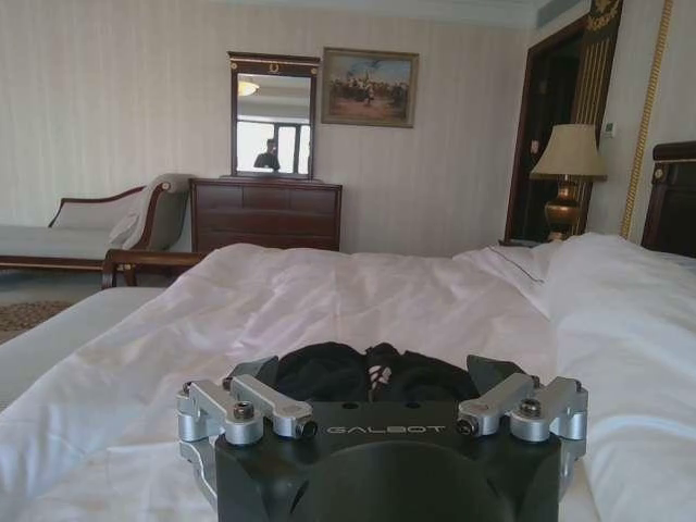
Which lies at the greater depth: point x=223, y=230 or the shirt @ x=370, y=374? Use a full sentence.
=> Between the shirt @ x=370, y=374 and point x=223, y=230, the one that lies farther from the camera is point x=223, y=230.
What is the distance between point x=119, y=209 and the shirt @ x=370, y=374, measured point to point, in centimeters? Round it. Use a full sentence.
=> As the crow flies, point x=119, y=209 to the shirt @ x=370, y=374 is 354 centimeters.
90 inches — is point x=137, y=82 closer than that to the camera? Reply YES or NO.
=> NO
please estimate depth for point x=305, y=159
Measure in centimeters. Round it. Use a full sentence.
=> The z-distance from the camera to point x=305, y=159 is 369 centimeters.
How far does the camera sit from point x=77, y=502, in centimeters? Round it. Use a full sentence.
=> The distance between the lens and point x=77, y=502 is 45 centimeters.
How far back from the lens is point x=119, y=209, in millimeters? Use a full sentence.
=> Point x=119, y=209 has a depth from the camera of 3538 millimeters.
